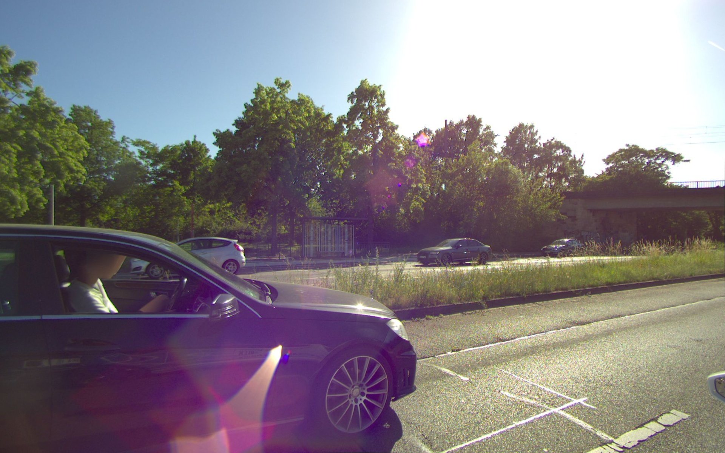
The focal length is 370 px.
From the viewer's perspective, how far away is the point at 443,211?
36.1 m

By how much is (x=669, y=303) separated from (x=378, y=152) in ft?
75.9

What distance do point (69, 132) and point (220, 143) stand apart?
798cm

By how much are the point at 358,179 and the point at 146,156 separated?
34430mm

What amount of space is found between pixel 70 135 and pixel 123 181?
28.3 metres

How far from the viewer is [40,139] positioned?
19.3 metres

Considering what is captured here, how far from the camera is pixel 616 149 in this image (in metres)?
61.1

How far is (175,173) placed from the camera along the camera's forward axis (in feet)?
151

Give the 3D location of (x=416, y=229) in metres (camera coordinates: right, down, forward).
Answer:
(5.55, 0.03, 40.47)

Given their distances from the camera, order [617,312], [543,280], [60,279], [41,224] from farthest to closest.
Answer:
[41,224], [543,280], [617,312], [60,279]

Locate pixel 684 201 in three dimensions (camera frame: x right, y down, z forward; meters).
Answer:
(33.78, -2.86, 39.40)

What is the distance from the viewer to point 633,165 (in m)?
60.4

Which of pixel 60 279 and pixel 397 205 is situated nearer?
pixel 60 279

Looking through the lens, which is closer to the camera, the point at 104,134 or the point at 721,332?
the point at 721,332

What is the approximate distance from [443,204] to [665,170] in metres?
50.7

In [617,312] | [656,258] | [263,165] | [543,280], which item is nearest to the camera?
[617,312]

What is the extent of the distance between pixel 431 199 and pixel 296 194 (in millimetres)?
15331

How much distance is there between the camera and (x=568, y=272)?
392 inches

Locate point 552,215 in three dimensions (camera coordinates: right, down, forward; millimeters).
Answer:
(21270, -1453, 42183)

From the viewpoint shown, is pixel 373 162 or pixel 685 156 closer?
pixel 373 162

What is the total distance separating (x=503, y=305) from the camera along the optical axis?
729 centimetres

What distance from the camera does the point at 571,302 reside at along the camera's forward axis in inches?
301

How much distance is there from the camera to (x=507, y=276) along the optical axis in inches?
342
